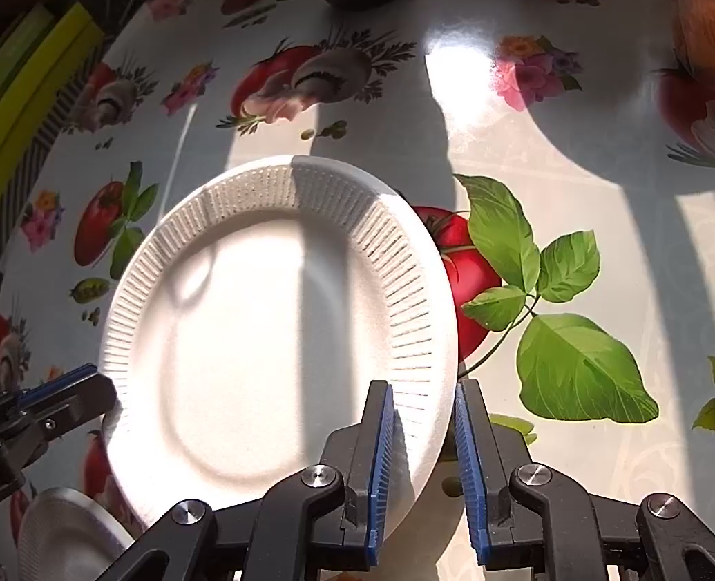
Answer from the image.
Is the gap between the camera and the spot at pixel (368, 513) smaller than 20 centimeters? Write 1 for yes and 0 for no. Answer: 1
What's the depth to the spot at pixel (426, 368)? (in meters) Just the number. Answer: 0.124
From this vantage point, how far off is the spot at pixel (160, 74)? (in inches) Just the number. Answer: 12.7
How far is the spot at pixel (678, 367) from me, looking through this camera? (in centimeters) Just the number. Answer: 10.7
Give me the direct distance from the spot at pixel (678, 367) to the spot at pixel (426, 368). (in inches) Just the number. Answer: 3.3
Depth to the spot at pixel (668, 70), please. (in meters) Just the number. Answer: 0.141
